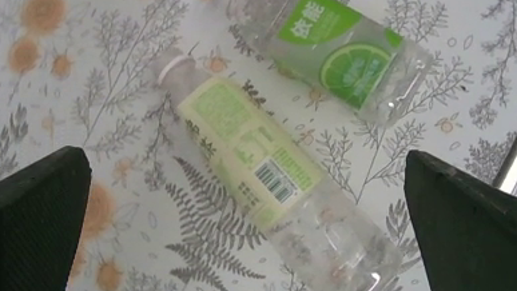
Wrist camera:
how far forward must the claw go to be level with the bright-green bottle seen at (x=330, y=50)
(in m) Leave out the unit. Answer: 0.160
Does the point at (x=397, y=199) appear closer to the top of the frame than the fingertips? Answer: no
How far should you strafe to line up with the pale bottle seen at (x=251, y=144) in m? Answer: 0.005 to the right
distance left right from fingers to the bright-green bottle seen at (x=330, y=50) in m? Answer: 0.056 to the right
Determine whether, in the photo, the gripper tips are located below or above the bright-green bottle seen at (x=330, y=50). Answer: below
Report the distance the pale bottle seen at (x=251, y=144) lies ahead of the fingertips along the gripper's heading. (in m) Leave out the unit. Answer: 0.109
